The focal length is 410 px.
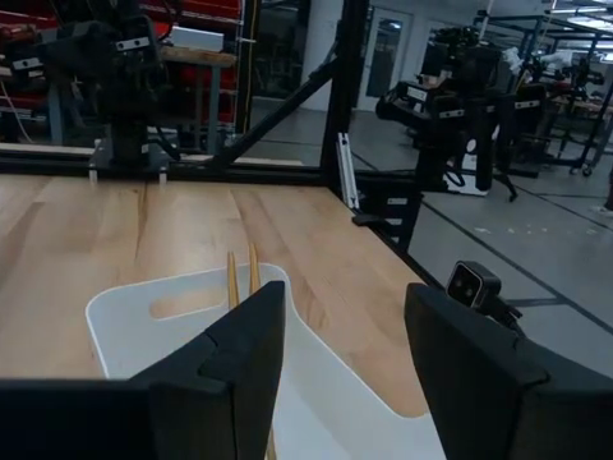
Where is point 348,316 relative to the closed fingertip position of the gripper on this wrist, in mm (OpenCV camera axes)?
(30, 68, 313)

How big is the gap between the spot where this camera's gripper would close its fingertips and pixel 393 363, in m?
0.282

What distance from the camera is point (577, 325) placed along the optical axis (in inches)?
85.81

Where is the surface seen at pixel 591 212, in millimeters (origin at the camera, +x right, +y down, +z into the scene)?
(3046, -184, 4321)

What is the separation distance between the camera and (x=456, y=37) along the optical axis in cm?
483.5

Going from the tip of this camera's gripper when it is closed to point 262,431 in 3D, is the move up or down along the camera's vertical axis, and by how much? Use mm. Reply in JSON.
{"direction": "down", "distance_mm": 19}

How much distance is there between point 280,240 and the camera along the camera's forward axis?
0.566 meters

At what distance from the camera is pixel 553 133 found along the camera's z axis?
5.401 metres

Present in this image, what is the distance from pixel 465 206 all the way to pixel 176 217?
12.042 ft

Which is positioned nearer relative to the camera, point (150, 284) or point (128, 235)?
point (150, 284)

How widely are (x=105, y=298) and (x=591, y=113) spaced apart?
609.2 cm

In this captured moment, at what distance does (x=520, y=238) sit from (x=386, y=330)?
3309 mm

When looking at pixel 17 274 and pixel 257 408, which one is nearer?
pixel 257 408

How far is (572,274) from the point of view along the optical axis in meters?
2.766

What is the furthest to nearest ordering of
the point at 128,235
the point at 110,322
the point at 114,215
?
the point at 114,215
the point at 128,235
the point at 110,322

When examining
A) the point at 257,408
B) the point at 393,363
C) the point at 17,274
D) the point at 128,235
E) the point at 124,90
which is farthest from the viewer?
the point at 124,90

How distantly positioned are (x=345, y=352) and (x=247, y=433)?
0.314 metres

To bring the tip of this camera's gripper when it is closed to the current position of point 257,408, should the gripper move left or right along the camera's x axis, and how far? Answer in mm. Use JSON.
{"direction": "left", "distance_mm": 21}

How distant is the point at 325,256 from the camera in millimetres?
543

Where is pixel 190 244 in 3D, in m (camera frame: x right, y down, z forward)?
(-0.143, 0.018, 0.516)

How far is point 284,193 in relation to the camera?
2.474 feet

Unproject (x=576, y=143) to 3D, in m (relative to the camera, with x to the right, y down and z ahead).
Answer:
(3.478, -1.109, 5.226)

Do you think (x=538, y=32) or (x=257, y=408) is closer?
(x=257, y=408)

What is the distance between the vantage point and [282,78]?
5.681 meters

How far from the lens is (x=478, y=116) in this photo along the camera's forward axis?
0.843 meters

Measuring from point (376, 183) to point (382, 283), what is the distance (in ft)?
1.285

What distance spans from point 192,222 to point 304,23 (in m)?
5.623
